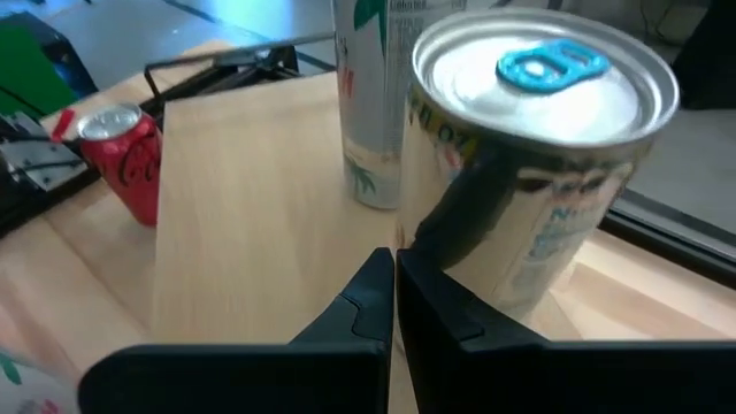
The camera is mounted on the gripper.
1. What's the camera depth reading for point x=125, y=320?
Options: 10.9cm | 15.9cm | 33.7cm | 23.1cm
33.7cm
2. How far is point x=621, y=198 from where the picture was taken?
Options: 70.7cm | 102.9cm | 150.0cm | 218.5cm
150.0cm
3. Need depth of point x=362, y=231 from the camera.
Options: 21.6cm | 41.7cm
21.6cm
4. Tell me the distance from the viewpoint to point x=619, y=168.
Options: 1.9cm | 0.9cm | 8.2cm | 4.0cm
8.2cm
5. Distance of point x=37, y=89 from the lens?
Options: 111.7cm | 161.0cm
111.7cm
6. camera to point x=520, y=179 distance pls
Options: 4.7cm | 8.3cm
8.3cm
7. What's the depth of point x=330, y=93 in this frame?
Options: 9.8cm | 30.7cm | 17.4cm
30.7cm
